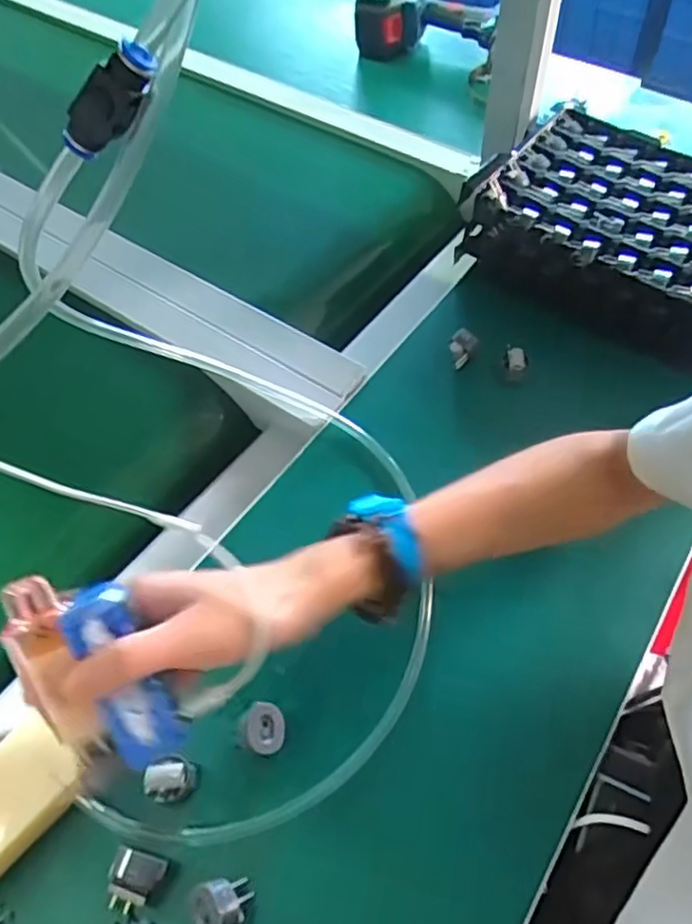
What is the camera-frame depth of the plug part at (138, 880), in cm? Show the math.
Edge pixels: (145, 852), (124, 915)
Real size across the view ≈ 3.6 cm
Size in pixels = √((145 − 124)² + (915 − 852)²) = 66 px
Focal length ≈ 660 px
Depth = focal length × real size ÷ size in pixels = 660 × 3.6 ÷ 66 = 36.0 cm
